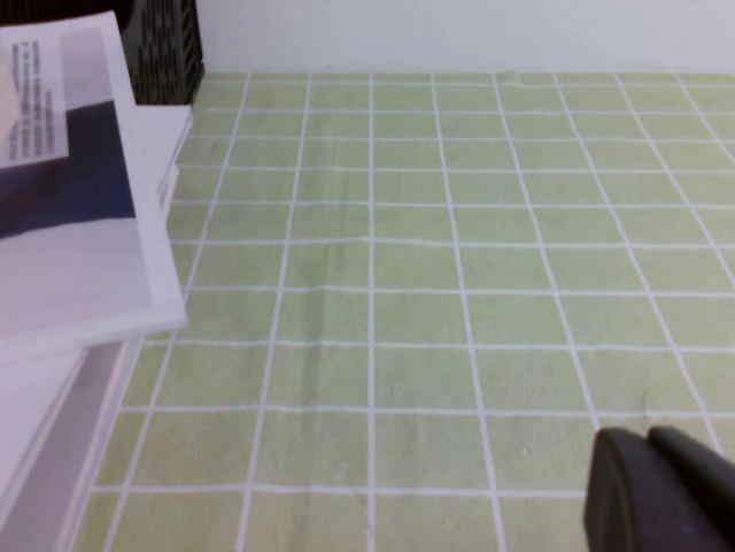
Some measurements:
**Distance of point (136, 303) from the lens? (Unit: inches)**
7.4 inches.

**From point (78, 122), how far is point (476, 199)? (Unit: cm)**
23.5 centimeters.

